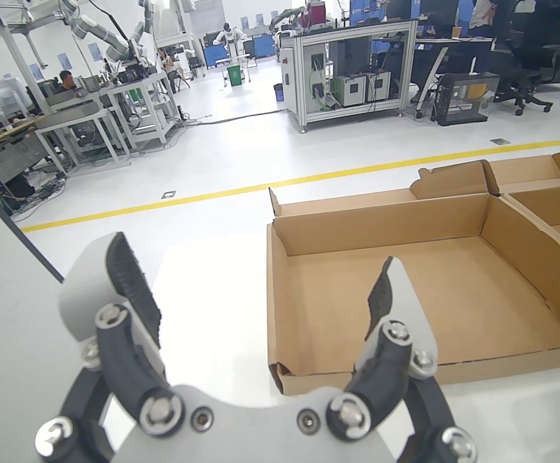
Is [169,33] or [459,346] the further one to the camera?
[169,33]

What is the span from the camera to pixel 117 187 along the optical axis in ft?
8.634

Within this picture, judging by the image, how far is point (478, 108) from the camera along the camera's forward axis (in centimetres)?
270.8

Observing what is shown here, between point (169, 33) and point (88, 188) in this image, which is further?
point (169, 33)

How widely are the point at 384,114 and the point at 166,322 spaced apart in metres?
3.519

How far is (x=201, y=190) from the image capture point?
2.292m

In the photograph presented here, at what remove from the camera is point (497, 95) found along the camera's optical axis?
2967 mm

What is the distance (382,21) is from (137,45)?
312.5 centimetres

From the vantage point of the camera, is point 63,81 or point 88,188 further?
point 63,81

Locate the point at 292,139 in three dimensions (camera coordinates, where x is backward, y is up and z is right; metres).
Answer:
(-2.917, 1.043, 0.140)

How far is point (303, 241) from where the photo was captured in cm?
39.2

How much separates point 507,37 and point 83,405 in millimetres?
3836

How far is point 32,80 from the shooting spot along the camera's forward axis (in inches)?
119.16

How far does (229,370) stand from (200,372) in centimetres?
3.5

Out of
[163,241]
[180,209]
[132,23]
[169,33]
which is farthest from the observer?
[169,33]

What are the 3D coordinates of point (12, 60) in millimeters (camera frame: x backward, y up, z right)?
(-3086, 2553, -3914)

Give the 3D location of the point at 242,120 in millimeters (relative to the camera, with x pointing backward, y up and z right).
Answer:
(-3796, 1677, -560)

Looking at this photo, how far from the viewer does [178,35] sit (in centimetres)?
443.8

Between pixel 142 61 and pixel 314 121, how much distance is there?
8.298 ft

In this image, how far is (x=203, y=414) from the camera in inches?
2.24

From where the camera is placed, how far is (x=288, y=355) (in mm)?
237

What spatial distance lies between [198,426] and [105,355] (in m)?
0.034

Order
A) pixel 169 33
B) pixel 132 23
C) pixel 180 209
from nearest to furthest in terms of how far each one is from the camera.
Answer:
pixel 180 209 < pixel 132 23 < pixel 169 33
